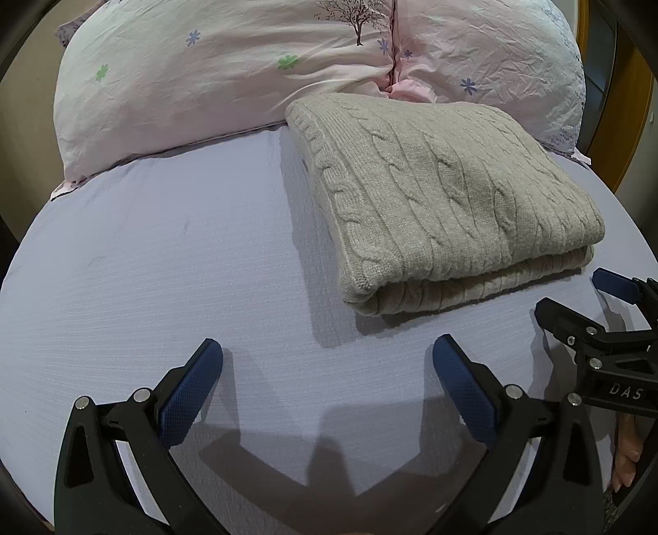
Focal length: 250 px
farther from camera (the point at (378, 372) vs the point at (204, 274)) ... the point at (204, 274)
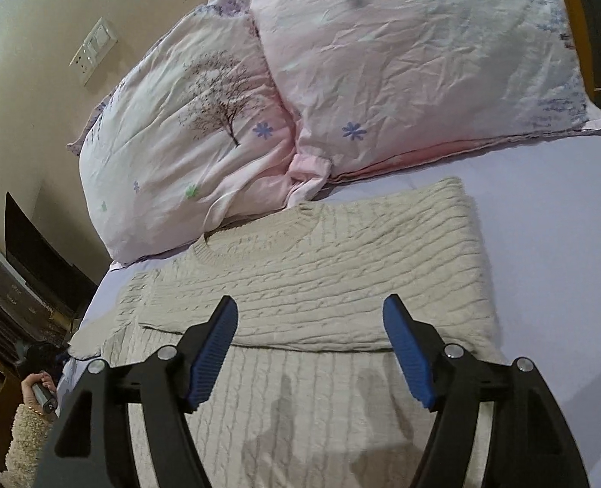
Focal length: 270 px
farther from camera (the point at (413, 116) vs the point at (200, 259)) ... the point at (200, 259)
